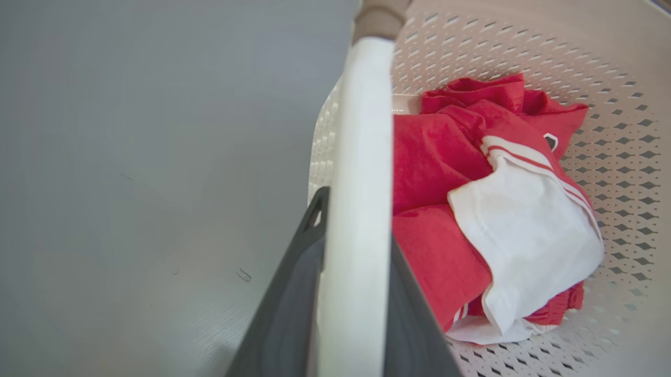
Q1. What's the camera's distance to the point at (151, 109)?
A) 11.5 cm
B) 32.1 cm
C) 19.2 cm
A1. B)

Q2. What's the camera's distance to the point at (565, 221)?
A) 7.6 cm
B) 15.4 cm
A2. B)

Q3. What's the camera's distance to the point at (51, 126)?
A) 47.2 cm
B) 28.2 cm
C) 78.8 cm
A3. B)

Q4. What's the camera's distance to the point at (444, 152)?
A) 51.3 cm
B) 8.1 cm
C) 15.0 cm
D) 27.8 cm
A4. C)

Q5. What's the camera's distance to the point at (68, 119)?
A) 28.9 cm
B) 294.8 cm
C) 136.0 cm
D) 62.7 cm
A5. A)

Q6. What's the camera's distance to the point at (216, 129)?
A) 33.0 cm
B) 56.2 cm
A6. A)

